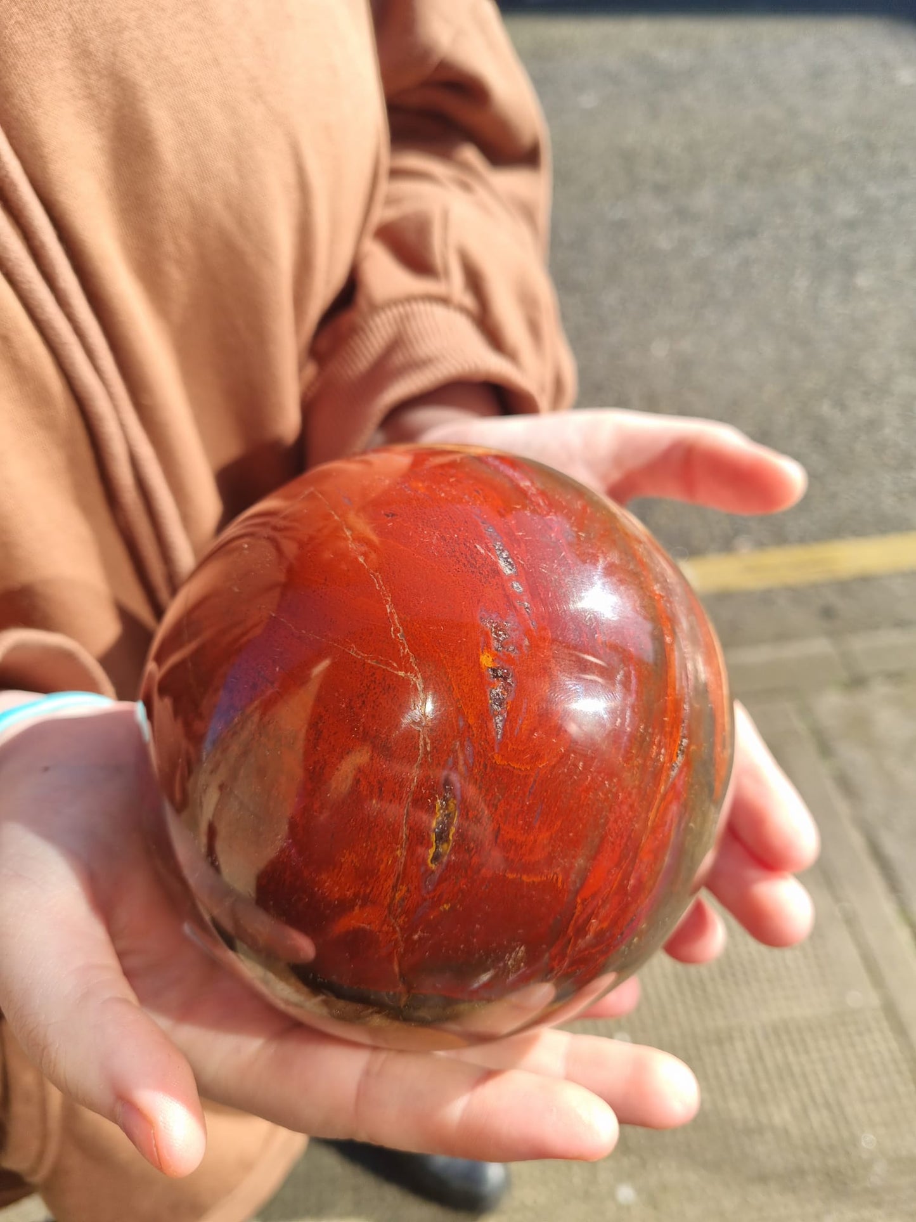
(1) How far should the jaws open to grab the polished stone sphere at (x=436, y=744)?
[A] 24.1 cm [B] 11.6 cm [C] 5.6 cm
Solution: [B]
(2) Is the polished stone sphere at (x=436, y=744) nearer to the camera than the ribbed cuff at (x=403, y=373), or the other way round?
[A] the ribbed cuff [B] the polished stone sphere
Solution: [B]
